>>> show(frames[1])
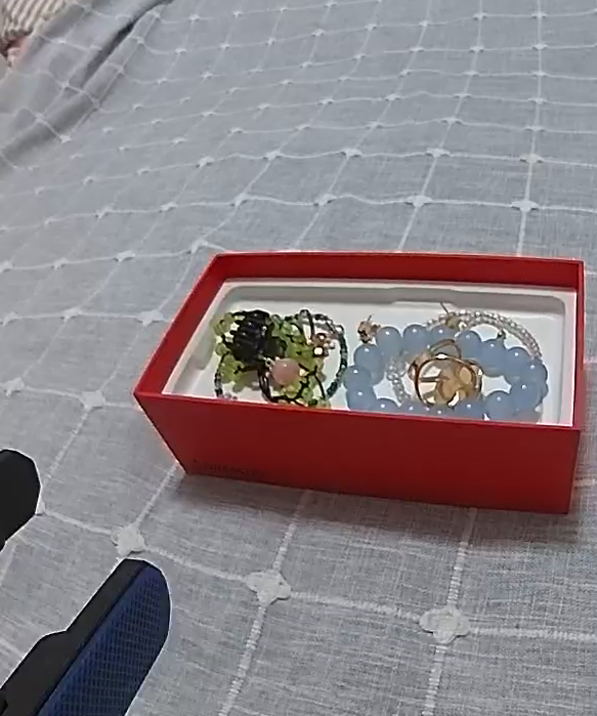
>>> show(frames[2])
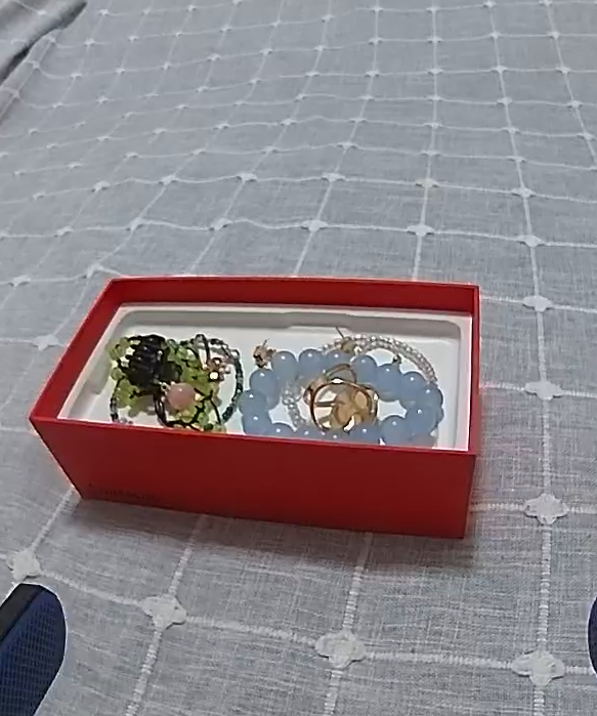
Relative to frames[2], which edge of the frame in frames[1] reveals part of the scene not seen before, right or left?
left
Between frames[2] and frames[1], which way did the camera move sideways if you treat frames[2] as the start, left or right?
left
